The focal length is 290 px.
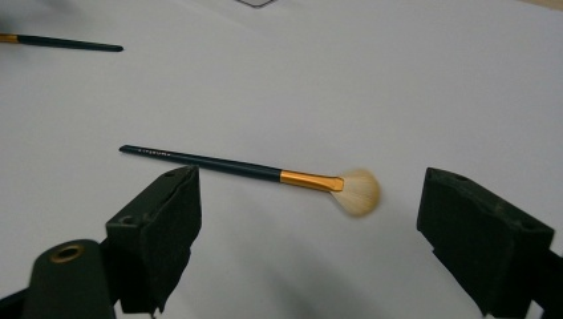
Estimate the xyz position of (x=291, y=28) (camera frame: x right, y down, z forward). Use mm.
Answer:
(10, -129, 284)

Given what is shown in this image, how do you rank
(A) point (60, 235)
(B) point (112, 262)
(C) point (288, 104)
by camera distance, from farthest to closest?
1. (C) point (288, 104)
2. (A) point (60, 235)
3. (B) point (112, 262)

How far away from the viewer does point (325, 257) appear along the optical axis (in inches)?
5.61

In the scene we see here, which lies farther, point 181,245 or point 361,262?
point 361,262

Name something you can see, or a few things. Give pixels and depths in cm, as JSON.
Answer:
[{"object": "fan brush", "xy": [252, 172], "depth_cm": 17.3}]

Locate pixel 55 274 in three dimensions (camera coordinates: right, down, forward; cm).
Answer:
(-4.3, 2.2, 5.5)

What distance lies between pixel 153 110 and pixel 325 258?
166 millimetres

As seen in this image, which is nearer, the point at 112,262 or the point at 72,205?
the point at 112,262

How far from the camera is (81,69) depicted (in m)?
0.260

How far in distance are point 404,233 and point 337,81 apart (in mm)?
129

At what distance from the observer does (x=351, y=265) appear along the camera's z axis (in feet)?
0.457

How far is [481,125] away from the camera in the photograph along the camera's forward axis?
0.192 meters

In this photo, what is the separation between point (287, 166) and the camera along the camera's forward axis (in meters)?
0.178

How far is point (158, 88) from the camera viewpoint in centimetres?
23.6

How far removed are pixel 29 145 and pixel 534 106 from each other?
358 mm

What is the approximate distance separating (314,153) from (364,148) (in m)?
0.033

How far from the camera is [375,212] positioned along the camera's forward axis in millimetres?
156

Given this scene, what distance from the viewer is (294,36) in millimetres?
274
